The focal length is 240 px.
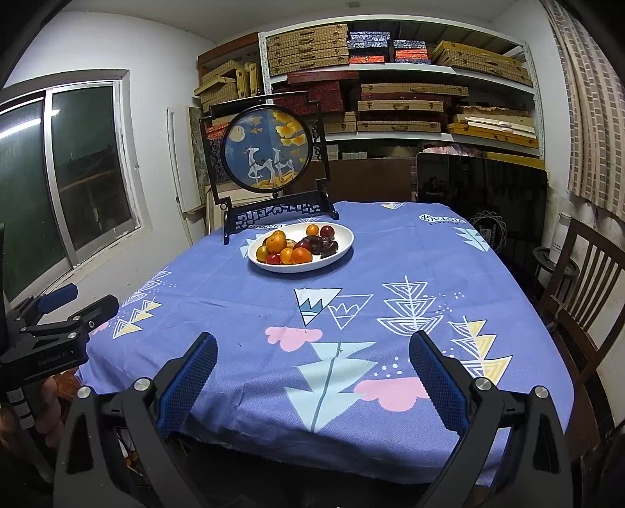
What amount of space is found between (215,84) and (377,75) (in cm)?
116.9

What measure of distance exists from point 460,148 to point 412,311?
143.7 centimetres

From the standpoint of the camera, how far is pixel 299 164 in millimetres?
769

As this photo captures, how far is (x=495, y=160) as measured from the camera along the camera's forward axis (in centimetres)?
107.9

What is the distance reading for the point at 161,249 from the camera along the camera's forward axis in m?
1.415

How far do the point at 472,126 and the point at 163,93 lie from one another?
2079 mm

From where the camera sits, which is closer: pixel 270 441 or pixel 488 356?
pixel 270 441

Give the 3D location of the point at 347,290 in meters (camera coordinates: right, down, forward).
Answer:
(0.060, 0.044, 0.440)

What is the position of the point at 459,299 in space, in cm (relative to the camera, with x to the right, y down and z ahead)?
(25.0, 5.8, 35.9)

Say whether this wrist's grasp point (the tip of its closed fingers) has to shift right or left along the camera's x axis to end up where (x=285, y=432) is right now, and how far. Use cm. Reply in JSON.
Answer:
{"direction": "left", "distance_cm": 3.1}

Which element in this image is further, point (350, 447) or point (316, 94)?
point (316, 94)

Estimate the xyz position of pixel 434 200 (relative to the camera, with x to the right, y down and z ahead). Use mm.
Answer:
(719, -397, 1279)

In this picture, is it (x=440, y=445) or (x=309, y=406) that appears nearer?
(x=440, y=445)

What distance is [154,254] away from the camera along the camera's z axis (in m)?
1.354

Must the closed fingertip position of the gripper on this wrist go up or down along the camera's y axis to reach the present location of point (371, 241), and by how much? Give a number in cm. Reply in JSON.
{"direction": "up", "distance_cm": 10.2}

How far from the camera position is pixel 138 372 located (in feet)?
0.899

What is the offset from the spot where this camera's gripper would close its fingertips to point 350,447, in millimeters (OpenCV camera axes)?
(33, 138, 53)

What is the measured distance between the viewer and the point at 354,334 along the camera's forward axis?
33.5 cm

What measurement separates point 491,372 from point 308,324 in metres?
0.276

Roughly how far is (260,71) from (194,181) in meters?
0.980

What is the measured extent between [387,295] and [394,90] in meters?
1.450

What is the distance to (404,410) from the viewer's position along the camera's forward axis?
20.4cm

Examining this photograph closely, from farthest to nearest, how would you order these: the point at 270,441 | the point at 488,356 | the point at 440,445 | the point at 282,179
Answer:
the point at 282,179 → the point at 488,356 → the point at 270,441 → the point at 440,445

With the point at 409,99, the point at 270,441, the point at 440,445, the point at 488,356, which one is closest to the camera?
the point at 440,445

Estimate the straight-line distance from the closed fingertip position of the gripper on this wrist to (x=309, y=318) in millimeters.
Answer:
255

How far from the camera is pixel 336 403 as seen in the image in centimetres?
22.4

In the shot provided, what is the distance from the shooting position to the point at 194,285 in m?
0.506
